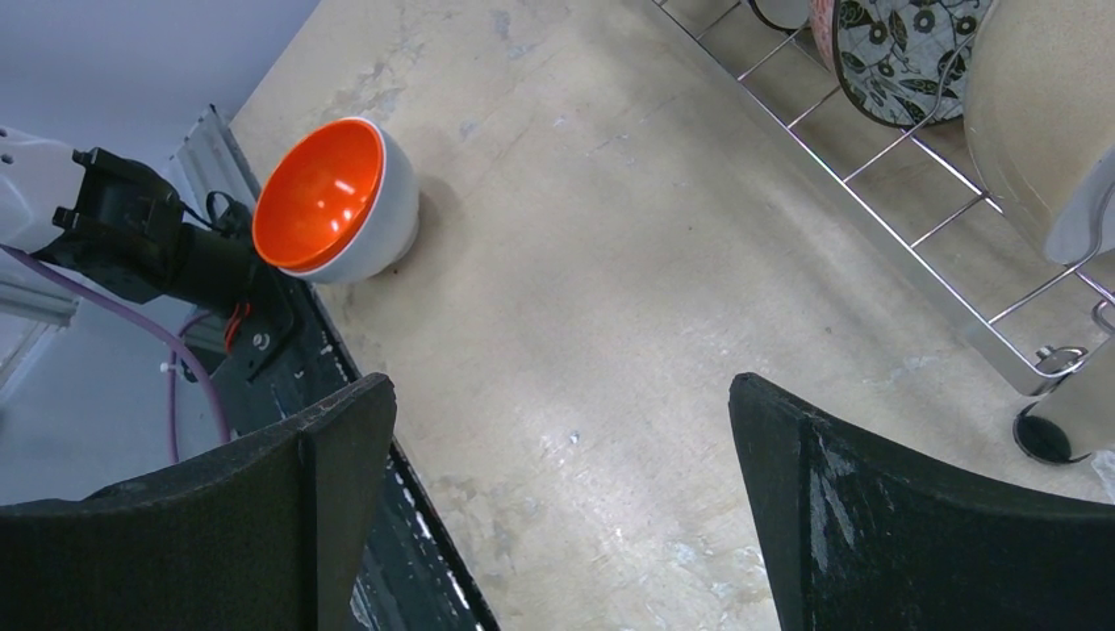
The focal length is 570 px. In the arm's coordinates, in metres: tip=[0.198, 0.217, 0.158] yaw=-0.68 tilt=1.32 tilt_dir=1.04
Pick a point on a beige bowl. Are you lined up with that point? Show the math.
Beige bowl: pixel (1039, 99)
Going straight down, the gripper lands at: (724, 458)
Gap right in the image ≈ 0.120 m
Gap up in the image ≈ 0.065 m
Image right, in the arm's axes = (cos(yaw), sin(yaw)) = (cos(-0.68), sin(-0.68)) = (0.778, -0.629)
Image up, in the arm's axes = (-sin(yaw), cos(yaw)) = (0.629, 0.778)
Move = gap right · image right + gap up · image up = 0.120 · (0.778, -0.629) + 0.065 · (0.629, 0.778) = (0.134, -0.025) m
Goal = tip + move = (0.198, 0.217) + (0.134, -0.025) = (0.332, 0.192) m
Distance to move = √(0.134² + (-0.025)²) = 0.136 m
Lined up (within 0.02 m)? 0.136 ≥ 0.02, so no
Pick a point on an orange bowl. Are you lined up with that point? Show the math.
Orange bowl: pixel (314, 203)
Going straight down, the gripper lands at: (724, 458)
Gap right in the image ≈ -0.266 m
Gap up in the image ≈ 0.197 m
Image right, in the arm's axes = (cos(yaw), sin(yaw)) = (cos(-0.68), sin(-0.68)) = (0.778, -0.629)
Image up, in the arm's axes = (-sin(yaw), cos(yaw)) = (0.629, 0.778)
Move = gap right · image right + gap up · image up = -0.266 · (0.778, -0.629) + 0.197 · (0.629, 0.778) = (-0.083, 0.321) m
Goal = tip + move = (0.198, 0.217) + (-0.083, 0.321) = (0.115, 0.538) m
Distance to move = √((-0.083)² + 0.321²) = 0.332 m
Lined up (within 0.02 m)? 0.332 ≥ 0.02, so no
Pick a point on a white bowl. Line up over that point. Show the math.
White bowl: pixel (381, 242)
Going straight down, the gripper lands at: (724, 458)
Gap right in the image ≈ -0.192 m
Gap up in the image ≈ 0.145 m
Image right, in the arm's axes = (cos(yaw), sin(yaw)) = (cos(-0.68), sin(-0.68)) = (0.778, -0.629)
Image up, in the arm's axes = (-sin(yaw), cos(yaw)) = (0.629, 0.778)
Move = gap right · image right + gap up · image up = -0.192 · (0.778, -0.629) + 0.145 · (0.629, 0.778) = (-0.058, 0.234) m
Goal = tip + move = (0.198, 0.217) + (-0.058, 0.234) = (0.140, 0.451) m
Distance to move = √((-0.058)² + 0.234²) = 0.241 m
Already lined up (within 0.02 m)? 0.241 ≥ 0.02, so no
